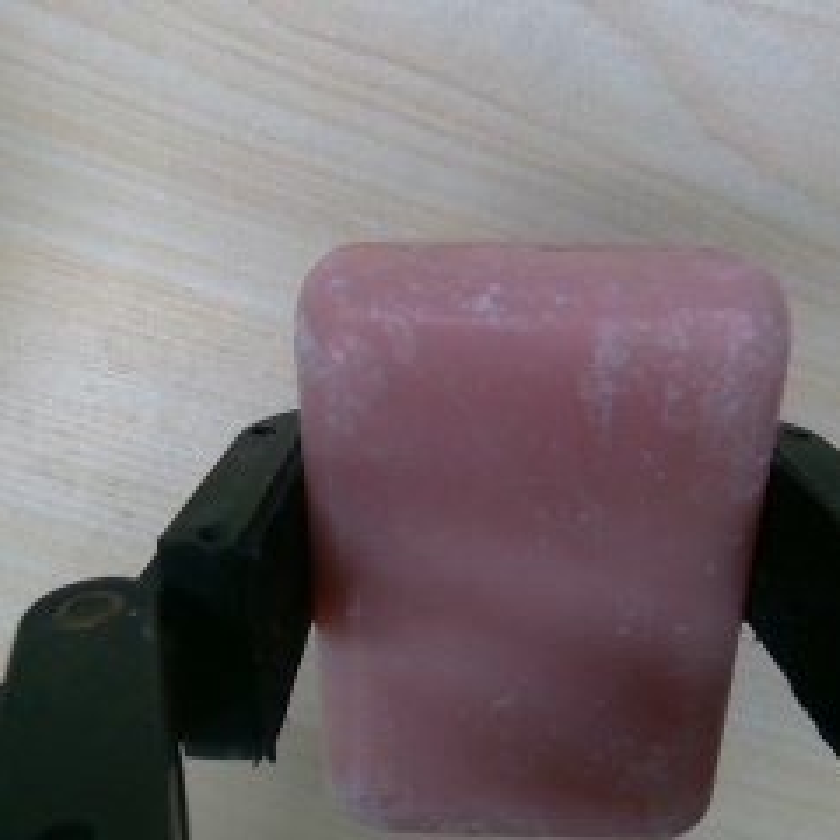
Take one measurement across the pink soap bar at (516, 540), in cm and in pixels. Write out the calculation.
Real span ≈ 4.8 cm
Endpoints: (316, 540), (750, 540)
Apparent span = 750 - 316 = 434 px
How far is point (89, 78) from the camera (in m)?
0.133
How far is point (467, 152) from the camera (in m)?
0.133
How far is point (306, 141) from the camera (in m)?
0.134
